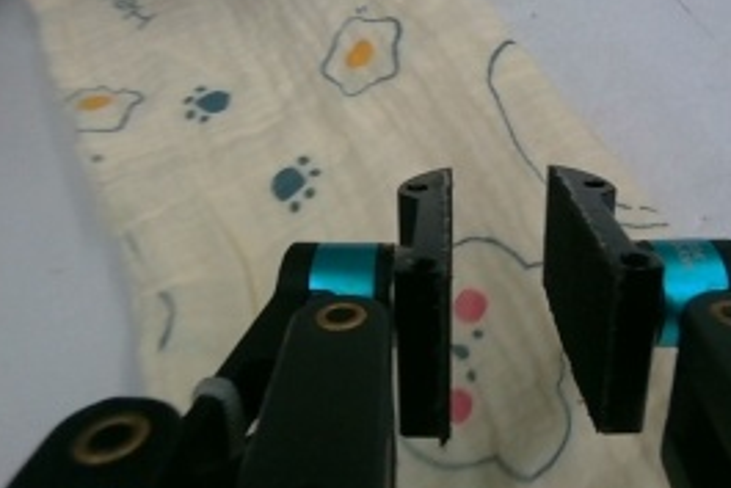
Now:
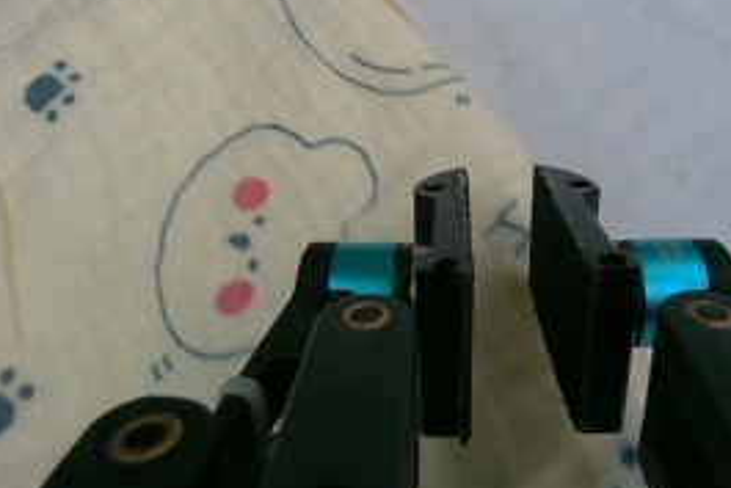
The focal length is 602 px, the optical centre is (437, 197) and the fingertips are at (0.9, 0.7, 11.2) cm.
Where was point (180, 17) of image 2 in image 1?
[403, 120]
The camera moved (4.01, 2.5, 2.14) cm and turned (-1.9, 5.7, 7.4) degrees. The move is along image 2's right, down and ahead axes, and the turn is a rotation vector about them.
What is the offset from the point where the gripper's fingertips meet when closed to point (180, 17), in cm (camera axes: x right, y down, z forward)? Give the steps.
Match in image 1: (403, 120)
Lens distortion: small
Corrected for the turn = (403, 120) rotated by (1.9, -5.7, -7.4) degrees = (331, 108)
Disparity in x = 331 - 180 = 151 px
Pixels from centre = 331 - 437 = -106 px
Depth = (focal length * move right - pixels from centre * move ahead) / disparity = (602 * 4.01 - (-106) * 2.14) / 151 = (2414.02 - (-226.84)) / 151 = 2640.86 / 151 = 17.5 cm
Right of the camera = (x - centre x) * depth / focal length = (180 - 437) * 17.5 / 602 = -7.5 cm
Down from the camera = (y - centre y) * depth / focal length = (17 - 197) * 17.5 / 602 = -5.2 cm
Offset = (right, down, depth) - fingertips = (-7.5, -5.2, 17.5) - (0.9, 0.7, 11.2) = (-8.4, -5.9, 6.3) cm
Between the fingers? no
